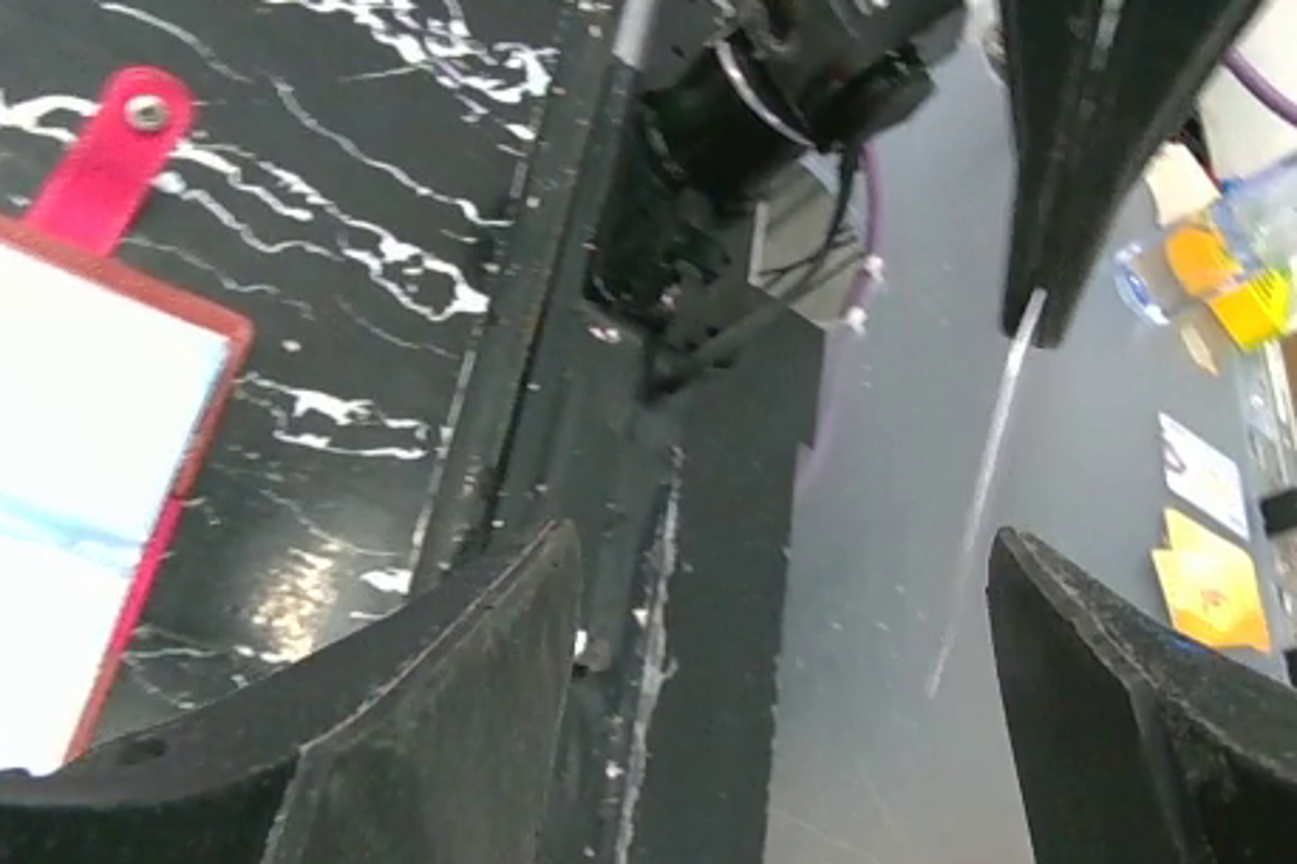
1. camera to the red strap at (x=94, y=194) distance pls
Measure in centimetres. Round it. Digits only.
31
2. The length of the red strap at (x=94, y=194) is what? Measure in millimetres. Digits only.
53
